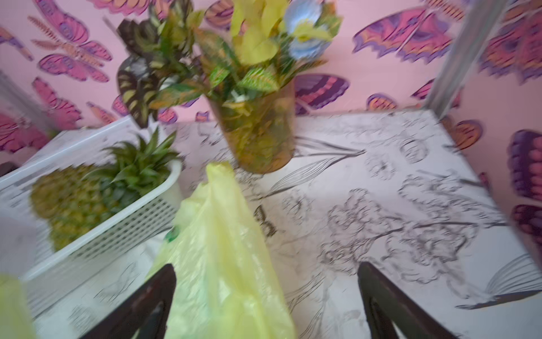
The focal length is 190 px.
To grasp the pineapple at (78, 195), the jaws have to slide left.
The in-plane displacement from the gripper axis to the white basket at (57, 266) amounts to 28.3 centimetres to the left and 14.0 centimetres down.
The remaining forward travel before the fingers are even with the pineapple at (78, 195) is 16.6 centimetres.
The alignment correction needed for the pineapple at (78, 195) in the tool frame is 27.8 centimetres to the left and 7.3 centimetres down.
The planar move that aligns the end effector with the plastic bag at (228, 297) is 4.3 centimetres to the left and 12.8 centimetres down.
